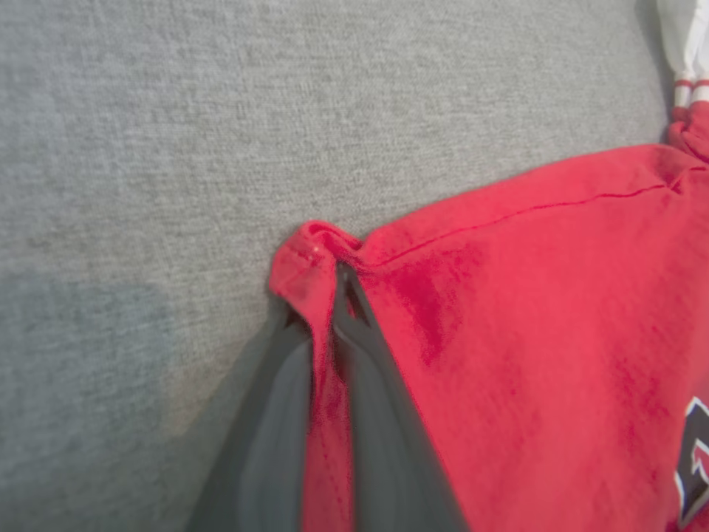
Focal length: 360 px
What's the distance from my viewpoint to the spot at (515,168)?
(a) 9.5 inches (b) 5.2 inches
b

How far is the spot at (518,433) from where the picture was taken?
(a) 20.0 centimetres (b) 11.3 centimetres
b

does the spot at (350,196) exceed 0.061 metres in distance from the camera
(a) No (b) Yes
b

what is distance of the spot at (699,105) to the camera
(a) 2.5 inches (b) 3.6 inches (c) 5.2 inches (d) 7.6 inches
d

